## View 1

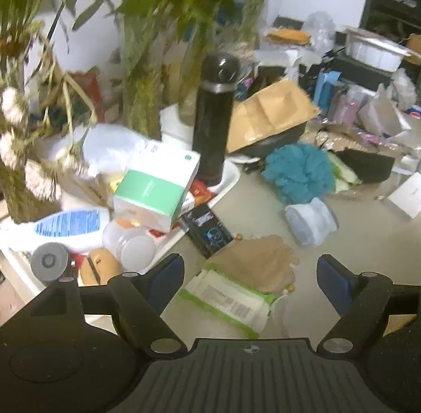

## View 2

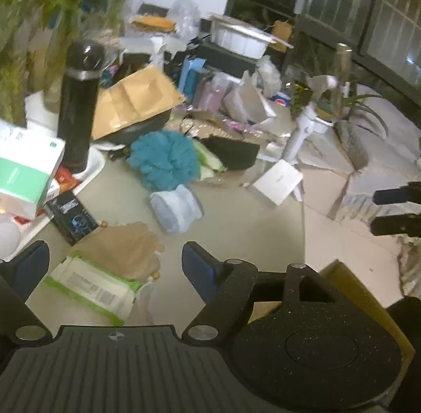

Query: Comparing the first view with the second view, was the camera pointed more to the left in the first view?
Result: yes
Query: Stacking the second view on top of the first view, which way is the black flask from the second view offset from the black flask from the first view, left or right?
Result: left
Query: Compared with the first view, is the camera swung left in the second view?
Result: no
